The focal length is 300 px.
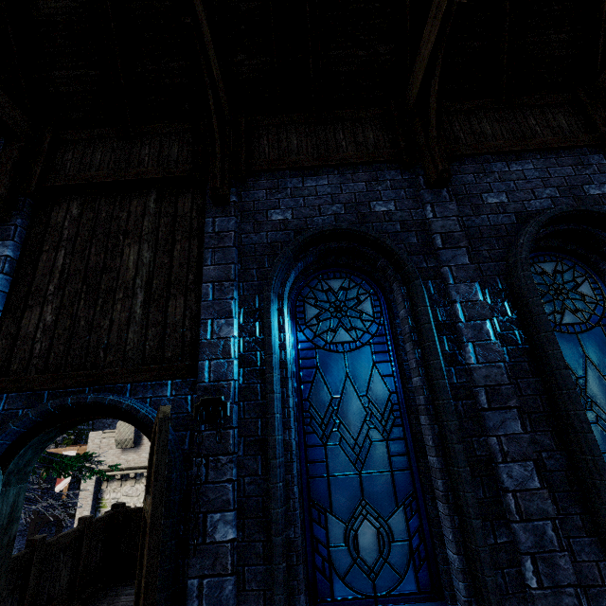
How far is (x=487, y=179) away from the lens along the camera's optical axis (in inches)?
171

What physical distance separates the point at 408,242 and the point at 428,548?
11.3ft

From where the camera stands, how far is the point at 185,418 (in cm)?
335

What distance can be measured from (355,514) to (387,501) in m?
0.38

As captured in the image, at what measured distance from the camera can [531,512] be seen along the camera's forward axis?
111 inches

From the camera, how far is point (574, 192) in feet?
13.9

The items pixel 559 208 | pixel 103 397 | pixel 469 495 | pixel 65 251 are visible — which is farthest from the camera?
pixel 65 251

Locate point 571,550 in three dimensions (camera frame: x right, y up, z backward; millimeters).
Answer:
(2454, -2263, -2770)

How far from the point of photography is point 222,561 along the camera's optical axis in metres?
2.74

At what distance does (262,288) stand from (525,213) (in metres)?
3.70

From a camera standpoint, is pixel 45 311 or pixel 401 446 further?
pixel 45 311

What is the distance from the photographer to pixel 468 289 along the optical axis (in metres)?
3.66

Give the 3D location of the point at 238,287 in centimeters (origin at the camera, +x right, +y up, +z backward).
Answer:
(-82, 20, -381)

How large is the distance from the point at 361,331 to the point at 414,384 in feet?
3.02

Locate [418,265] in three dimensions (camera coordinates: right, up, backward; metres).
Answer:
(1.47, 0.48, -3.87)

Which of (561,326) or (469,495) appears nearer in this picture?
(469,495)

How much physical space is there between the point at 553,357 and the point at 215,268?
12.9 ft

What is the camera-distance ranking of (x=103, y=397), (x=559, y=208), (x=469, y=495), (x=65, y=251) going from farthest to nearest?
(x=65, y=251), (x=559, y=208), (x=103, y=397), (x=469, y=495)

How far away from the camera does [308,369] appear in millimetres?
3812

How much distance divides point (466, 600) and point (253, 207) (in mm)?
4727

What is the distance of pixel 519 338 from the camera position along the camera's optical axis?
349 cm

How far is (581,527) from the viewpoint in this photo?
283 cm

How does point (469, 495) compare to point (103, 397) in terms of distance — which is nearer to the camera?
point (469, 495)
